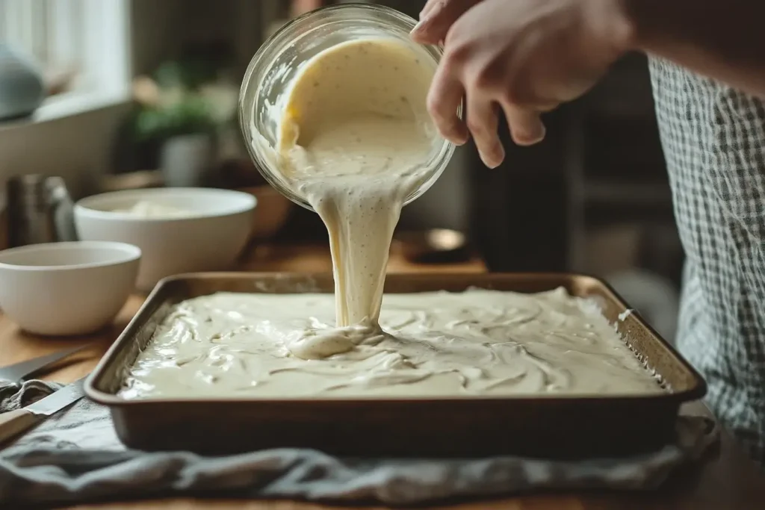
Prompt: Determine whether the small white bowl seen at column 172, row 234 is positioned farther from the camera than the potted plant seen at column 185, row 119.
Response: No.

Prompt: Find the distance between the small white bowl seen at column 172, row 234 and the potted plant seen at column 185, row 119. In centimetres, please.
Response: 41.9

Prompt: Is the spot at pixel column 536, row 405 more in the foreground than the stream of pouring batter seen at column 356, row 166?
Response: Yes.

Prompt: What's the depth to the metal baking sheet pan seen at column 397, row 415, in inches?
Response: 31.1

